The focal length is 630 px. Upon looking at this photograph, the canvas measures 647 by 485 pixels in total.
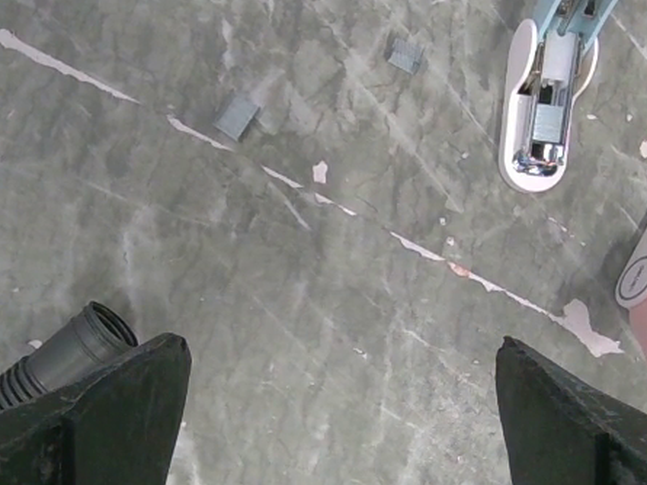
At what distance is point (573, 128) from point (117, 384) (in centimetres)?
22.2

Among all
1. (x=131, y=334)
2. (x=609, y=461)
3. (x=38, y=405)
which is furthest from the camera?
(x=131, y=334)

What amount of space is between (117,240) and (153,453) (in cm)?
13.9

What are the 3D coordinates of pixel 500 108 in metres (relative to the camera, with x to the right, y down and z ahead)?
(0.074, -0.056, 0.261)

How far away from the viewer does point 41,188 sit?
247mm

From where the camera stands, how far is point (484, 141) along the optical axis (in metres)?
0.260

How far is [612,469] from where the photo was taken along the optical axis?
0.250 feet

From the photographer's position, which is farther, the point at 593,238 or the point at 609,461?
the point at 593,238

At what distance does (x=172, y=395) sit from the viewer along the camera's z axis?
138mm

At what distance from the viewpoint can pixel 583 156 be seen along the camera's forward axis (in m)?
0.264

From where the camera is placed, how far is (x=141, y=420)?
11.9 cm

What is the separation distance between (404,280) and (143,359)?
151mm

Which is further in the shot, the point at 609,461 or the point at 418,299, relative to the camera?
the point at 418,299

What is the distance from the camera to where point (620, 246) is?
0.871ft

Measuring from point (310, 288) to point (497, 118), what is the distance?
0.105 m

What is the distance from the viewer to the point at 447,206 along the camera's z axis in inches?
10.21

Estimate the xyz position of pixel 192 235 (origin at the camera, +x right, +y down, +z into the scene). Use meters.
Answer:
(-0.051, -0.002, 0.252)

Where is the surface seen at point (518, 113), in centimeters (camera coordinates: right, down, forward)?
(7.9, -5.2, 25.2)

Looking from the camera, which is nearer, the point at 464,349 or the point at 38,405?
the point at 38,405

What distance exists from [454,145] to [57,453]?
206 mm

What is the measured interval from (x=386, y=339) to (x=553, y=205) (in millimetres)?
91

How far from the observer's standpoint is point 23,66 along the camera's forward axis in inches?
9.72

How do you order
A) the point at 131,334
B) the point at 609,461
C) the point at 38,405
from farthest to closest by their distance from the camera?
the point at 131,334, the point at 38,405, the point at 609,461
